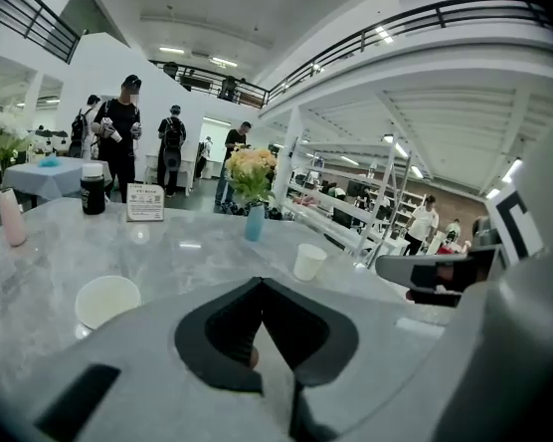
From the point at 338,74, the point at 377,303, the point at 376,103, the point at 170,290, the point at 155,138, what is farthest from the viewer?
the point at 155,138

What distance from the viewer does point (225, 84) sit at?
3542mm

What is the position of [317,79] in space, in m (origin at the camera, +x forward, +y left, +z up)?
(1.877, -0.762, 2.366)

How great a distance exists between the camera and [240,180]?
413 millimetres

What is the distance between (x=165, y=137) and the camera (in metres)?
1.967

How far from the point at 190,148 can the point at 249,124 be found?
142.0 cm

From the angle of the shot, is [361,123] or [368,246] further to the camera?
[361,123]

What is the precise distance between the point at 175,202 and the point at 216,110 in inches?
129.99

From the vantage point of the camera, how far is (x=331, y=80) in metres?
1.728

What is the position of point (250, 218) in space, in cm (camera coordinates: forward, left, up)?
(47.2, 8.3, 0.7)

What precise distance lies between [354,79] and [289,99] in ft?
5.833

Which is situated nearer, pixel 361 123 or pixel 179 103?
pixel 179 103

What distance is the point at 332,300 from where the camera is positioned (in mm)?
333

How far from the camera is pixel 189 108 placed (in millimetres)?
2430

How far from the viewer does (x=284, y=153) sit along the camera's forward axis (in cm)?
289.4

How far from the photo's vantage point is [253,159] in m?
0.383

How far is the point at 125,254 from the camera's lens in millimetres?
243

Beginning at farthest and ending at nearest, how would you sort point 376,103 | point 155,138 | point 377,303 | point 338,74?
point 155,138, point 376,103, point 338,74, point 377,303

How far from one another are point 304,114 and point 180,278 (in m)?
3.605

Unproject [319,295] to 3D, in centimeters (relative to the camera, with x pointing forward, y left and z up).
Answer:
(34.0, -10.3, -17.6)

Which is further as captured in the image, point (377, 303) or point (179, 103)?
point (179, 103)

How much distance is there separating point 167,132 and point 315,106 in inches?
111.20

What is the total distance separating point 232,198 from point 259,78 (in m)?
5.024
